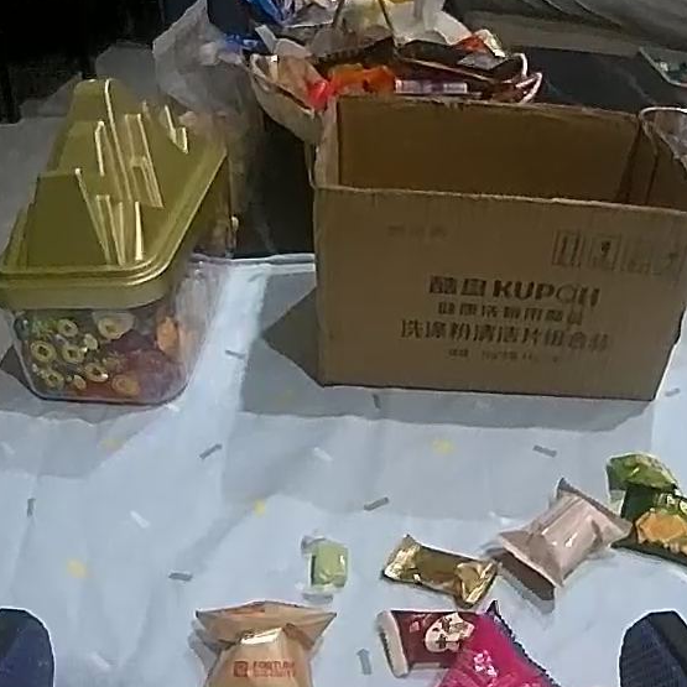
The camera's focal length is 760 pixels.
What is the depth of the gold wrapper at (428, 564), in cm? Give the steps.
True span: about 5.5 cm
Edge pixels: (393, 552), (489, 587)
Span in the image = sqrt((489 - 393)^2 + (587 - 552)^2) = 102 px
Depth = focal length * true span / span in the image = 760 * 5.5 / 102 = 41.0 cm
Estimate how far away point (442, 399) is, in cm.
50.2
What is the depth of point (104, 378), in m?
0.49
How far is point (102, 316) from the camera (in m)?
0.45
